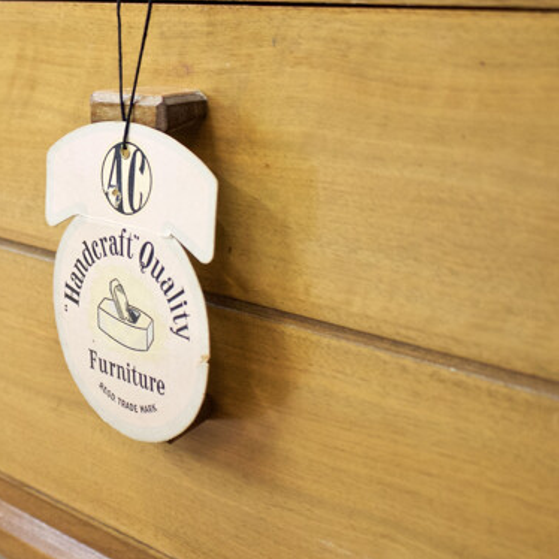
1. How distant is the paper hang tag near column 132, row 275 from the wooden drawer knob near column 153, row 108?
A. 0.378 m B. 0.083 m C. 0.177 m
B
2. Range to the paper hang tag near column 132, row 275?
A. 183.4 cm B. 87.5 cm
B
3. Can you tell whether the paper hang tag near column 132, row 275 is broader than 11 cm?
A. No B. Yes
A
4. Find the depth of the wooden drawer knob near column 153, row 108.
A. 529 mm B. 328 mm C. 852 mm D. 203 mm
C
